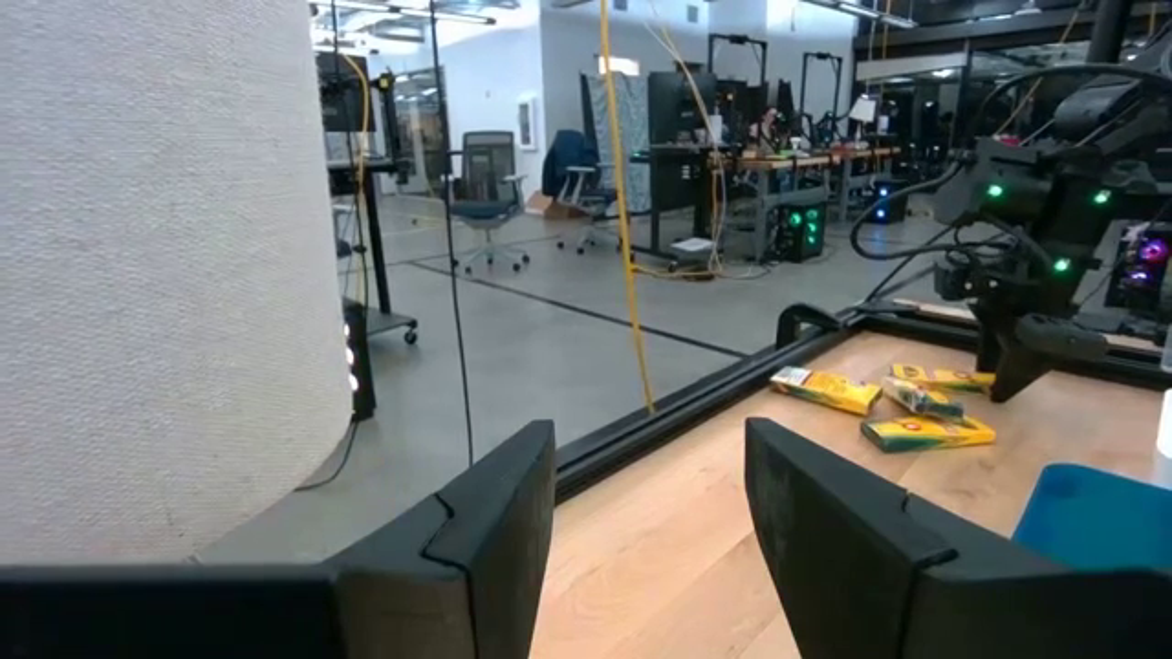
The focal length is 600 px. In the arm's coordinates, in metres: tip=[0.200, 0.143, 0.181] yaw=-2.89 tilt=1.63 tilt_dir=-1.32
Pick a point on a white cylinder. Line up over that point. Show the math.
White cylinder: pixel (154, 275)
Going straight down, the gripper lands: below the picture
Offset right in the picture ≈ -0.102 m
Offset up in the picture ≈ 0.023 m
Picture right, in the arm's axes = (cos(yaw), sin(yaw)) = (cos(-2.89), sin(-2.89)) = (-0.969, -0.249)
Picture up, in the arm's axes = (-sin(yaw), cos(yaw)) = (0.249, -0.969)
Move = offset right * picture right + offset up * picture up = -0.102 * (-0.969, -0.249) + 0.023 * (0.249, -0.969) = (0.105, 0.003) m
Target = tip + move = (0.200, 0.143) + (0.105, 0.003) = (0.305, 0.146) m
Distance to move = sqrt(0.105^2 + 0.003^2) = 0.105 m
Lined up already (within 0.02 m)? 0.105 >= 0.02, so no
